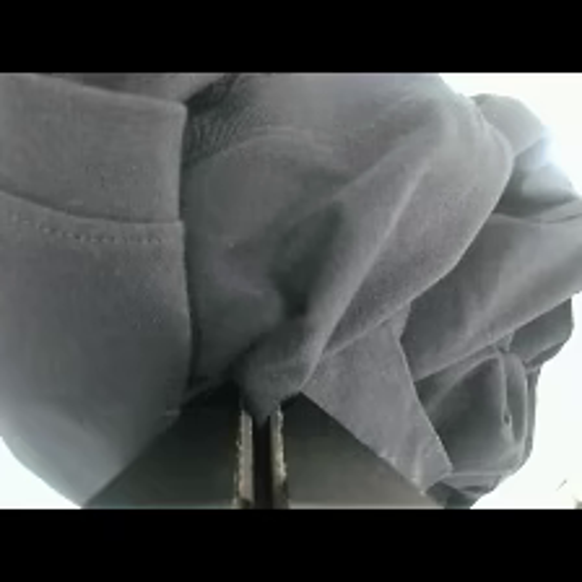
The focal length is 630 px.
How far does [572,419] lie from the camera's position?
1.660 feet

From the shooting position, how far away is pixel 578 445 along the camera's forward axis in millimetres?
533

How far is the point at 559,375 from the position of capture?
1.520ft

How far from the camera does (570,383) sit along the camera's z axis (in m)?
0.481

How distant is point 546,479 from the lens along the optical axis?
509 mm

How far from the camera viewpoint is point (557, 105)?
0.341 m

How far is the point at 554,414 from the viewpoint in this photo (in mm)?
479

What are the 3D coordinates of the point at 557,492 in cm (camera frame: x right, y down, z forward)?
(24.4, 16.4, 53.3)

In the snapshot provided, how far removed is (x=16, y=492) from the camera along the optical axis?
199mm

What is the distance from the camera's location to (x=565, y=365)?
46.4 cm

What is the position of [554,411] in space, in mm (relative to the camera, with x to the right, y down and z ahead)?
(217, 85, 478)
